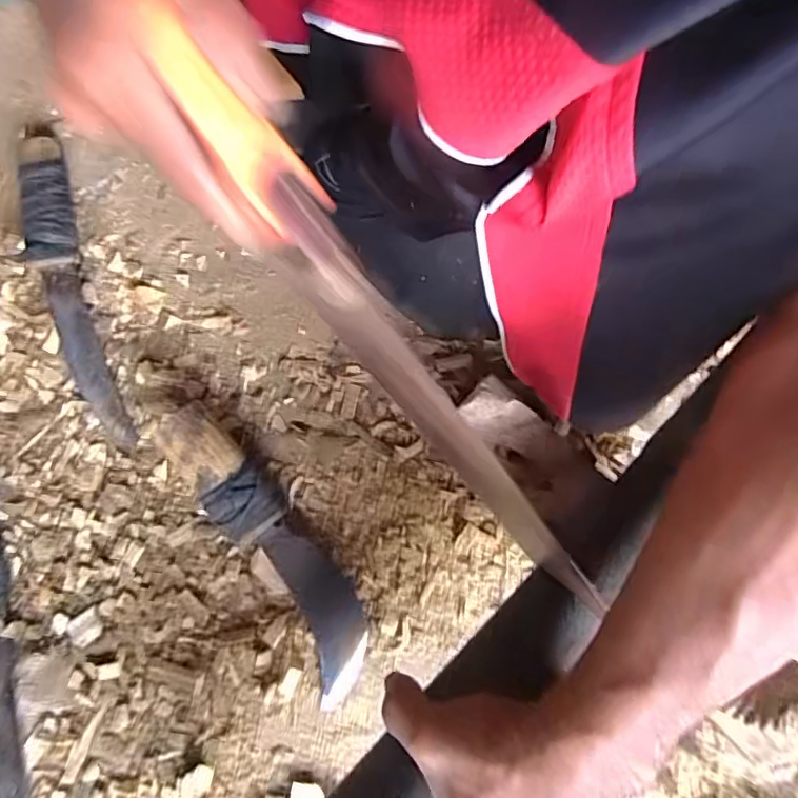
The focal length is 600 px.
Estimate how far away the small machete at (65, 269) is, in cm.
53.0
